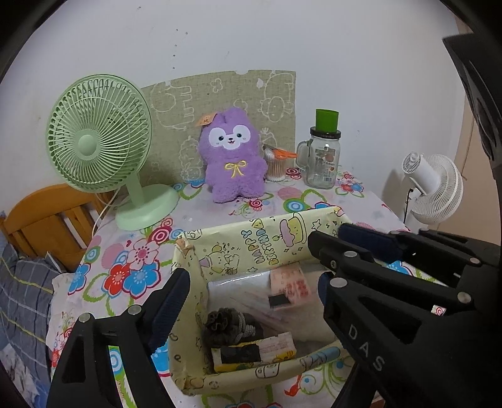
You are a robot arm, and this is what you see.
Is the green lid or the pink packet the nearer one?
the pink packet
Is the green desk fan or the yellow cartoon pack the nearer one?
the yellow cartoon pack
Is the yellow cartoon-print box or the purple plush the nearer one?
the yellow cartoon-print box
How wide should I open the fingers to get around the purple plush?
5.4 in
